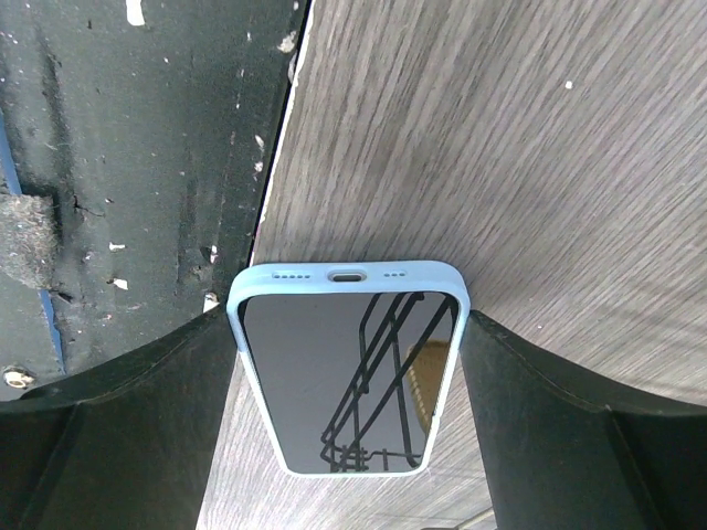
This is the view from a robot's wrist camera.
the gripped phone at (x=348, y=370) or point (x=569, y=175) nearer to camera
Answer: point (x=569, y=175)
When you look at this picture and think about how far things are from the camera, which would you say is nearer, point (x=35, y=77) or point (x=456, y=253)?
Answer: point (x=35, y=77)
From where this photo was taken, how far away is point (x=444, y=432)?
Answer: about 0.226 m
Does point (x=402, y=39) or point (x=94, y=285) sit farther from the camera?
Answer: point (x=94, y=285)
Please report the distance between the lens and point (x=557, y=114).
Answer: about 0.100 m
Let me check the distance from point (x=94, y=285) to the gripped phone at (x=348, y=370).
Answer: about 0.089 m
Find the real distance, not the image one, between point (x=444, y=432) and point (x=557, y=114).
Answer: about 0.176 m
